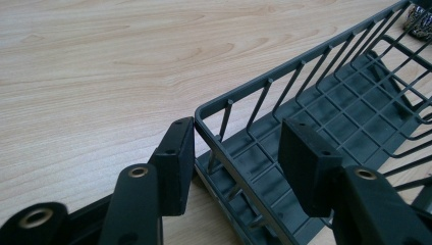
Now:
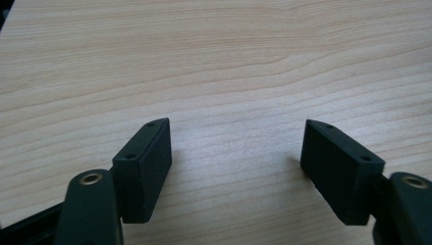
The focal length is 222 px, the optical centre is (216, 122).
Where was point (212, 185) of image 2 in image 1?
hidden
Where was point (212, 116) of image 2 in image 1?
[110, 183]
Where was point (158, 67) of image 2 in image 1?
[70, 148]
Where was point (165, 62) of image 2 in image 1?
[75, 143]
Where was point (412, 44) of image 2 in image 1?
[251, 109]
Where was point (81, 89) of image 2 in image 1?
[6, 174]
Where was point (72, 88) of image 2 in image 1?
out of view
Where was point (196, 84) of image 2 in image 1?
[99, 158]
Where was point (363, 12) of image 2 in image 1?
[224, 85]
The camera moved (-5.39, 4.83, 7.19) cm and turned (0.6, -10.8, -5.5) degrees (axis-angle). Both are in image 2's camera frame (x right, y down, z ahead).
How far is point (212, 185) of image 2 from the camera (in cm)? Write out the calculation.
Match in image 1: hidden, so can't triangulate
Depth: about 10.5 cm
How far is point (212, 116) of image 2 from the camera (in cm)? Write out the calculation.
Match in image 1: (110, 183)
Lens distortion: small
Corrected for the turn = (110, 183) rotated by (-0.6, 10.8, 5.5) degrees = (152, 173)
Shift in x = 152 - 212 = -60 px
Pixels from centre = 152 - 216 = -64 px
Depth = (focal length * move right - pixels from centre * move ahead) / shift = (222 * (-5.39) - (-64) * 7.19) / (-60) = (-1196.58 - (-460.16)) / (-60) = -736.42 / (-60) = 12.3 cm
